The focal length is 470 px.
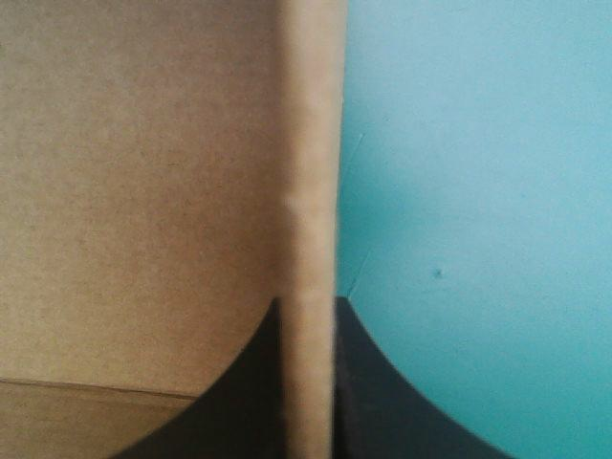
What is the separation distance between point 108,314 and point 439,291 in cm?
13.8

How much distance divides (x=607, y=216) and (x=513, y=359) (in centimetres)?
7.1

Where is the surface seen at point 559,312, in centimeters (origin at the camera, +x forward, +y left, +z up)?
(20.0, -10.7, -4.4)

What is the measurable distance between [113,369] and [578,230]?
20.1 centimetres

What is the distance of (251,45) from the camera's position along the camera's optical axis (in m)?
0.178

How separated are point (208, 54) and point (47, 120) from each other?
0.068m

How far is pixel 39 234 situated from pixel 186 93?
8.4 centimetres

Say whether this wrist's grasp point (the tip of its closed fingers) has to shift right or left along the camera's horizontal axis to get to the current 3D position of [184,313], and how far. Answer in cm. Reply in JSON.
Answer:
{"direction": "left", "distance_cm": 5.1}

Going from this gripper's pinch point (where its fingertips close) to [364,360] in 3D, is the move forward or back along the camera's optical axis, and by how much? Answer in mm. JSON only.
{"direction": "back", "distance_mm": 34}

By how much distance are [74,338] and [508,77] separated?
0.676 feet

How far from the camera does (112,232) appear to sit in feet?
0.630

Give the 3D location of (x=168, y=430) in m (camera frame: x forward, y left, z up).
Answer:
(0.065, 0.019, -0.031)

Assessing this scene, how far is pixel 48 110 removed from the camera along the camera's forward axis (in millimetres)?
184

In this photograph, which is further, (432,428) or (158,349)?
(158,349)

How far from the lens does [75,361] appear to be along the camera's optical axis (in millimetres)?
203

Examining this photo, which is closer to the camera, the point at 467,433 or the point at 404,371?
the point at 467,433

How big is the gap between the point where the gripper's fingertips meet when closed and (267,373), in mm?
40

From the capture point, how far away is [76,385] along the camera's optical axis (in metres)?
0.205

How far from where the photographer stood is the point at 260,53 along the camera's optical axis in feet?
0.583

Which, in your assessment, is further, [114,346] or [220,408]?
[114,346]

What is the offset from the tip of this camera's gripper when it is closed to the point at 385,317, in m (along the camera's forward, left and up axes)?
(0.081, -0.033, -0.015)

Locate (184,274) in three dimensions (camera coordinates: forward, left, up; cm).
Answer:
(19.3, 4.9, -2.8)

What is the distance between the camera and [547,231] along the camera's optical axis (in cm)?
19.5

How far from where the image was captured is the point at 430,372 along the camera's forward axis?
207mm

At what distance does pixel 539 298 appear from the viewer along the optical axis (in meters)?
0.199
